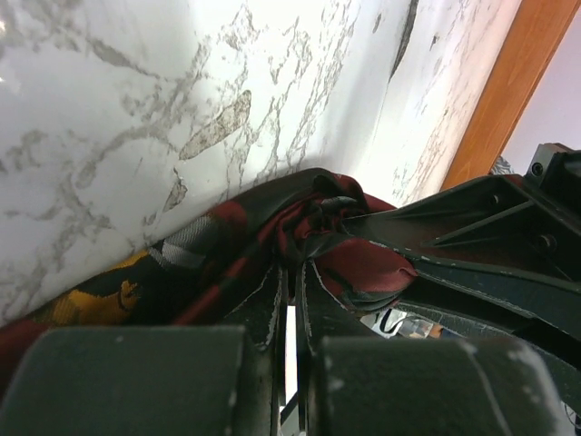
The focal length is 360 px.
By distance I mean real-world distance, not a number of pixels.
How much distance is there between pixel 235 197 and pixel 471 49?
10.92 inches

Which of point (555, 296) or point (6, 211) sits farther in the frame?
point (555, 296)

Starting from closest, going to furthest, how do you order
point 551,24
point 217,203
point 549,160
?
point 217,203 → point 549,160 → point 551,24

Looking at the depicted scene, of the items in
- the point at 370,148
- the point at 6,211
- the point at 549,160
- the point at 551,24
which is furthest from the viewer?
the point at 551,24

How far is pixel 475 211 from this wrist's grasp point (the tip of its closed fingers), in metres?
0.090

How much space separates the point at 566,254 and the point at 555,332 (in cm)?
3.0

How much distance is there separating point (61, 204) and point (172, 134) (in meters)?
0.027

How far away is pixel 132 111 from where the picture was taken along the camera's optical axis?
0.234ft

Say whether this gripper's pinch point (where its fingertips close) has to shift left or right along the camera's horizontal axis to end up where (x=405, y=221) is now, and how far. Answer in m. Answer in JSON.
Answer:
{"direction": "right", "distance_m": 0.052}

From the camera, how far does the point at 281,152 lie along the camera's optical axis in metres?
0.124

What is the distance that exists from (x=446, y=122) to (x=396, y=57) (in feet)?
0.645

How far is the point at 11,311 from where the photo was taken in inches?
2.73

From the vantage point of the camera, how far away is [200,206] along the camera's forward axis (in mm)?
102

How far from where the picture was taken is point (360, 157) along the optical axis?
0.191 metres

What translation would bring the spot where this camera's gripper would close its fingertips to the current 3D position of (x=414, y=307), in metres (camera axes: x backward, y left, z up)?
(-0.004, -0.053, -0.019)

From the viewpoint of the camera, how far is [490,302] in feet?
0.450

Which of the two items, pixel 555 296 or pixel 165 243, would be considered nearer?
pixel 165 243

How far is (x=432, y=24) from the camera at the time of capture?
0.621 feet

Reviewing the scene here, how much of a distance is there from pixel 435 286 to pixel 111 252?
122 mm

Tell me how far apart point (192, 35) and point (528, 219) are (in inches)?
5.74

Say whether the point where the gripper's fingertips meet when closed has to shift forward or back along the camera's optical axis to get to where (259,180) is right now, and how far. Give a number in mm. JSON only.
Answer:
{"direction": "back", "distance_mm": 29}

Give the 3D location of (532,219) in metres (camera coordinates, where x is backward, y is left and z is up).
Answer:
(-0.147, -0.099, 0.000)

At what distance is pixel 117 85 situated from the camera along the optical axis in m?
0.066

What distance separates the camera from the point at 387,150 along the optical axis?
224 mm

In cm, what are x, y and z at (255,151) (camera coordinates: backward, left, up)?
(-11.2, 1.3, 2.1)

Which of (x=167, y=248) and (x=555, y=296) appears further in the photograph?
(x=555, y=296)

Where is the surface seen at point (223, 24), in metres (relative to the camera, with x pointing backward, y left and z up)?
(-0.080, 0.016, 0.044)
